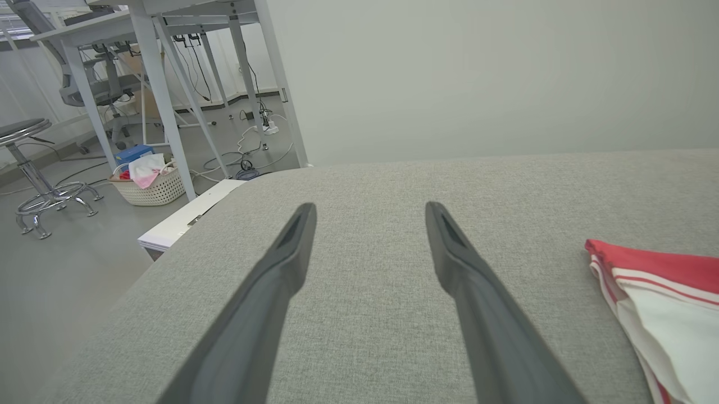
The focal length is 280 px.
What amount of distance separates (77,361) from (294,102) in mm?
620

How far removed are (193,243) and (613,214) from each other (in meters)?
0.498

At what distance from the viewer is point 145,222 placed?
1.210 m

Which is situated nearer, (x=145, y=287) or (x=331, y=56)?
(x=145, y=287)

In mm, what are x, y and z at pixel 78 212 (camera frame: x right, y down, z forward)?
(-1543, 115, 1431)

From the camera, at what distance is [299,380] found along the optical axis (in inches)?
7.68

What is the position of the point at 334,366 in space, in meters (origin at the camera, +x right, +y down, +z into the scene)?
(-0.018, 0.129, 0.199)

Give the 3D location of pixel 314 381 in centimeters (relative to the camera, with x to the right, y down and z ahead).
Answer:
(-3.3, 13.6, 19.3)

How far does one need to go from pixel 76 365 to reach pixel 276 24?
2.175 feet

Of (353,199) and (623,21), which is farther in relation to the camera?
(623,21)

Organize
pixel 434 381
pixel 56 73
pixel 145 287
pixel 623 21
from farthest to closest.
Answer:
1. pixel 56 73
2. pixel 623 21
3. pixel 145 287
4. pixel 434 381

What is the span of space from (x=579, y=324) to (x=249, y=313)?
23.6 cm

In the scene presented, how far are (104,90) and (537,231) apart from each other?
2.918 meters

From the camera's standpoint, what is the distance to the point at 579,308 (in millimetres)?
201

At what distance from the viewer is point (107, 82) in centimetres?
205.4

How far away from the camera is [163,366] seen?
218 millimetres

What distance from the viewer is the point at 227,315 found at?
0.203 ft

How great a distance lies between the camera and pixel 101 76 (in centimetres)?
221.0

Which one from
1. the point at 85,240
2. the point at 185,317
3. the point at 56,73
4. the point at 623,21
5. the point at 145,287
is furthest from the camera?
the point at 56,73

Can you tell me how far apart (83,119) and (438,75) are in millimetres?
3402

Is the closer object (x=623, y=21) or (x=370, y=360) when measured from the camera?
(x=370, y=360)

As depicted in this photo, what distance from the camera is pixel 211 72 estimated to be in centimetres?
242.8

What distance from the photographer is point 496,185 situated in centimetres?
35.0
